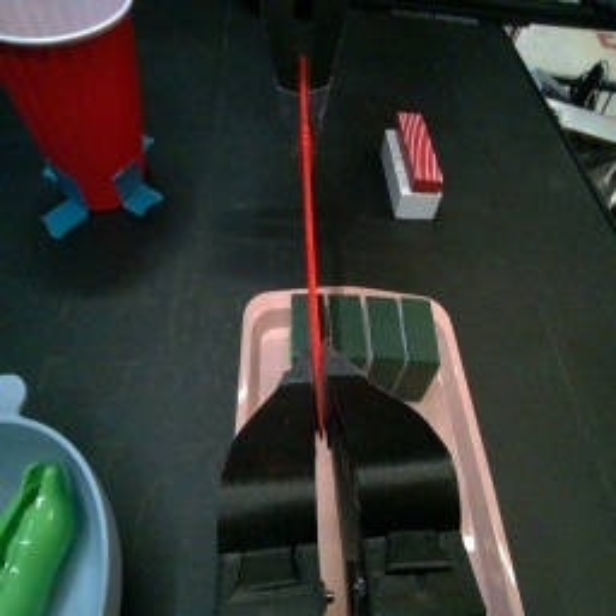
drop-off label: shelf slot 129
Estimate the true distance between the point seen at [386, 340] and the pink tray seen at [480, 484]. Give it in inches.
3 inches
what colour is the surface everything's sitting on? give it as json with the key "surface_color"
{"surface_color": "black"}
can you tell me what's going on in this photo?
a black gripper is over a dark tabletop with a pink tray of dark green blocks, a red cup on blue feet, a blue bowl holding a shiny green object, and a striped red block on a white one.
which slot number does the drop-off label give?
slot 129
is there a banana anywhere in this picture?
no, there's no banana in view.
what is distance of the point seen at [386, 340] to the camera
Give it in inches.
8 inches
